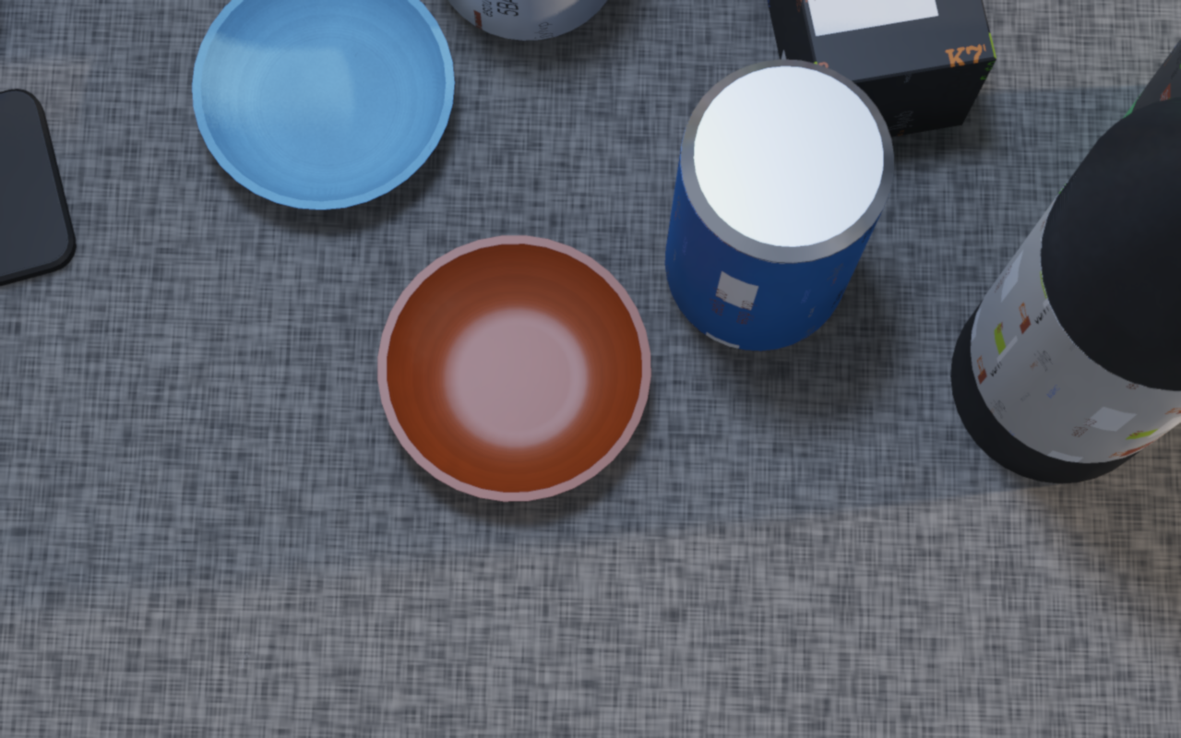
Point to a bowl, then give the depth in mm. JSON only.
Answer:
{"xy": [514, 368], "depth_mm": 757}

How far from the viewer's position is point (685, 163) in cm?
65.4

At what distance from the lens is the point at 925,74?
0.721 metres

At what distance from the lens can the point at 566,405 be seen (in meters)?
0.755

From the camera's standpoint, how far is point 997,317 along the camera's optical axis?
677 millimetres

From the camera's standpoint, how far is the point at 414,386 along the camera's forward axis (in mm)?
750

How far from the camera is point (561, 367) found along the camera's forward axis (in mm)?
758

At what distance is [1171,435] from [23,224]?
0.417 m

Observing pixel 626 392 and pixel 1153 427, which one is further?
pixel 626 392

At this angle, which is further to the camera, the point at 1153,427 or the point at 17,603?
the point at 17,603

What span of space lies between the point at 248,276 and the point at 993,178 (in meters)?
0.274

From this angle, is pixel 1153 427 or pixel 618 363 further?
pixel 618 363

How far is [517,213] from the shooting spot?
0.775 m

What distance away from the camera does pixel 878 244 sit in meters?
0.773

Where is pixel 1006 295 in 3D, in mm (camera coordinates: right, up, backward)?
(130, 23, -666)

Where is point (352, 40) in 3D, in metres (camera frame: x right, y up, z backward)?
(-0.088, 0.121, -0.785)

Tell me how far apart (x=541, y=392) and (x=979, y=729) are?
0.630 ft

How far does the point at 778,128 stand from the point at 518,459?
0.164 m
